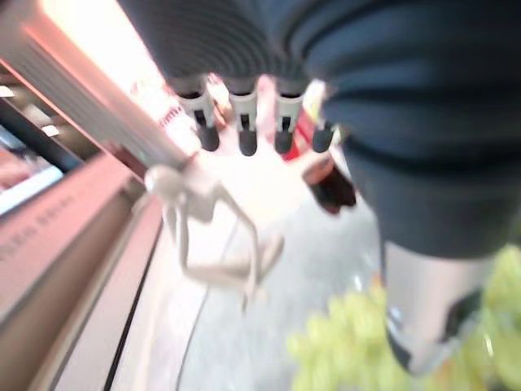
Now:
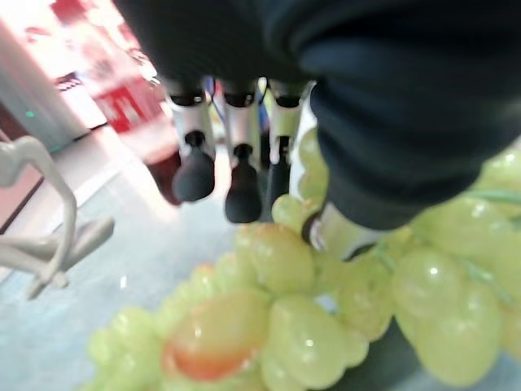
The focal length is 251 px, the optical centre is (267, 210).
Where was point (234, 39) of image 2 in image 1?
on the gripper
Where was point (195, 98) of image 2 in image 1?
on the gripper
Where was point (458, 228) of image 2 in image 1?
out of view
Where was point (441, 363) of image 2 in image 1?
out of view
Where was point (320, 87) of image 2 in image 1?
on the gripper
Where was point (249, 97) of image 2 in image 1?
on the gripper
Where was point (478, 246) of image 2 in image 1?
out of view
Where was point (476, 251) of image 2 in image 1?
out of view
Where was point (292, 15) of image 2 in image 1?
on the gripper
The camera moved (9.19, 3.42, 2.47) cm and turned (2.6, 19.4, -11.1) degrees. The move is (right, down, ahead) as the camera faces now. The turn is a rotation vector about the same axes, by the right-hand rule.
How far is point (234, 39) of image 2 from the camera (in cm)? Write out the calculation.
Match in image 1: it moves with the camera, so can't triangulate
Depth ≈ 6.8 cm
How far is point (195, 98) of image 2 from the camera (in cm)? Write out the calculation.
Match in image 1: it moves with the camera, so can't triangulate
Depth ≈ 10.9 cm
